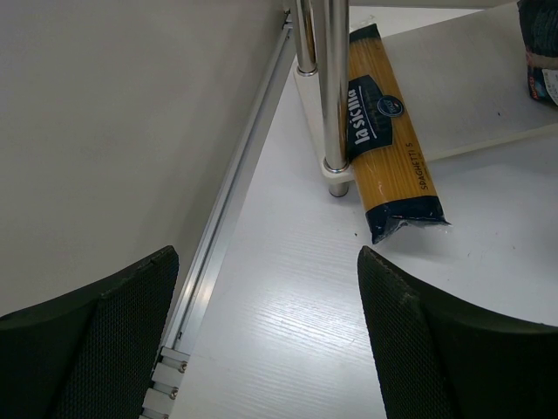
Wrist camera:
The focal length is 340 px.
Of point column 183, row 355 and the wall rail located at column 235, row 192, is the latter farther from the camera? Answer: yes
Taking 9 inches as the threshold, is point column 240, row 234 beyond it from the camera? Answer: yes
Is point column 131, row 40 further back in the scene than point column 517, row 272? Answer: no
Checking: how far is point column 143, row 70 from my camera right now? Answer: about 13.7 inches
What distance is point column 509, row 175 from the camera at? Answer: about 16.8 inches
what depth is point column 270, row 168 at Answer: about 19.4 inches
